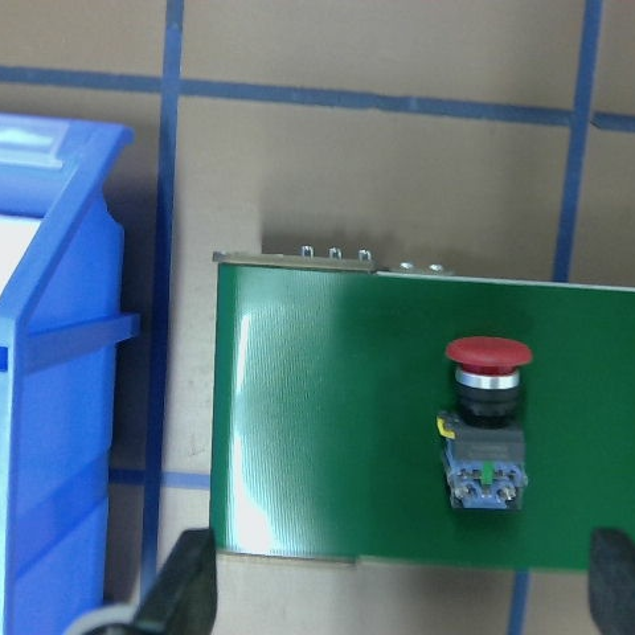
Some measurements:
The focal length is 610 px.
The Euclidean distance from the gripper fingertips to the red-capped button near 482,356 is 14.3 cm.
